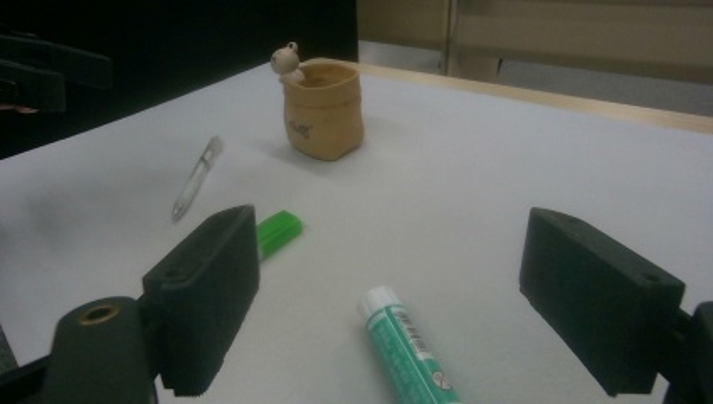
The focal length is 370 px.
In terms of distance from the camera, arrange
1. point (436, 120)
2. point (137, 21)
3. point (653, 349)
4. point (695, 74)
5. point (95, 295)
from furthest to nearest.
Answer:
point (695, 74) → point (137, 21) → point (436, 120) → point (95, 295) → point (653, 349)

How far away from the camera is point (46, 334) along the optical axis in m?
0.229

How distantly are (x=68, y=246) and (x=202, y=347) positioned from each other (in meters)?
0.311

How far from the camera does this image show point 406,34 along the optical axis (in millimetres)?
1841

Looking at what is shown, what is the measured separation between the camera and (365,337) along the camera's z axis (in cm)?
20.7

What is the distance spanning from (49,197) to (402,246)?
35.4 cm

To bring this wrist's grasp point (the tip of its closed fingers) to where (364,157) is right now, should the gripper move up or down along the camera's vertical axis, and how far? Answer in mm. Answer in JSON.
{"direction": "up", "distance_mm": 51}

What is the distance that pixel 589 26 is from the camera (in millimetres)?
1359

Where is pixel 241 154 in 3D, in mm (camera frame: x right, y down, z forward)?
(-125, -52, 399)

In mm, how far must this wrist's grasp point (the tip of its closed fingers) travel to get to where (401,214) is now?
183

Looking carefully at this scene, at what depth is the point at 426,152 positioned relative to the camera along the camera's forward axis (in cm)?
36.7

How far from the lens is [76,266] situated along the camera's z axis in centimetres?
27.7

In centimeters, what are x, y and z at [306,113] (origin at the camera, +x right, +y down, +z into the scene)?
(-4.6, -8.3, 34.6)

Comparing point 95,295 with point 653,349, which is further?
point 95,295

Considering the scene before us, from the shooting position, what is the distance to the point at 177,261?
6.9 cm

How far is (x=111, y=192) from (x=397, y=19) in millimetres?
1782

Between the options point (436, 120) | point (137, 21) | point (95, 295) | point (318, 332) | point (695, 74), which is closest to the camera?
point (318, 332)

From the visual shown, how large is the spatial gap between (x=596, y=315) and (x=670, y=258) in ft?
0.744

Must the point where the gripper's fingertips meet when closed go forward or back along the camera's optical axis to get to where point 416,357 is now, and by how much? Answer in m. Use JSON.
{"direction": "forward", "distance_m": 0.055}

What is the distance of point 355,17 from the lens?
1.433 metres

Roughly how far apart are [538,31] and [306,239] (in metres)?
1.596

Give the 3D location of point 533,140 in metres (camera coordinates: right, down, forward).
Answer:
(0.180, -0.062, 0.368)

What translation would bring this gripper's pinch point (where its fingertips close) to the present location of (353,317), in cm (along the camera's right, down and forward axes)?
(-1.0, 6.2, 10.6)

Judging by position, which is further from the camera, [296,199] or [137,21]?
[137,21]

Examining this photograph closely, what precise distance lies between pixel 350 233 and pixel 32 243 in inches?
10.59

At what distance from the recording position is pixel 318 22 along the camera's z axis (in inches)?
50.54

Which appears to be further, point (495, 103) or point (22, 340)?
point (495, 103)
